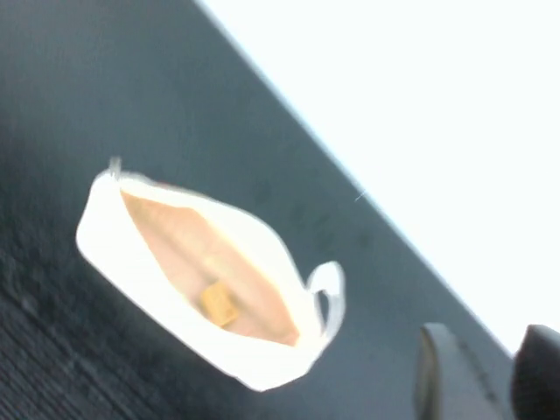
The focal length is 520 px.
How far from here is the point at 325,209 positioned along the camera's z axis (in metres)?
0.47

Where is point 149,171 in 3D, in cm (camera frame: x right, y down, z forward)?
(-9.6, -3.4, 41.2)

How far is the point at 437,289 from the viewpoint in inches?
19.87

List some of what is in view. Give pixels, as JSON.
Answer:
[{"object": "eraser", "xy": [217, 303]}, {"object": "open pencil case", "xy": [158, 272]}]

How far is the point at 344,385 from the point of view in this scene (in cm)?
45.2

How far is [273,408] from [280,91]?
27.2cm

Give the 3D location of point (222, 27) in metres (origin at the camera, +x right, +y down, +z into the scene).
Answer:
(-0.044, -0.165, 0.462)

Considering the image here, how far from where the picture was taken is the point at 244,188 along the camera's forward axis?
1.454 ft

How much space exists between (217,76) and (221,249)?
0.15m

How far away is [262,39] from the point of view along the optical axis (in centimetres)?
47.7

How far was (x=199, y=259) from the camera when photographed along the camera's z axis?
0.42m

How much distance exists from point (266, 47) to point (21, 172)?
0.765 feet

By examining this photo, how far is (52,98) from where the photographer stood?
389mm

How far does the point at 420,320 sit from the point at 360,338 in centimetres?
6.6

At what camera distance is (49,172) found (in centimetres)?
38.2
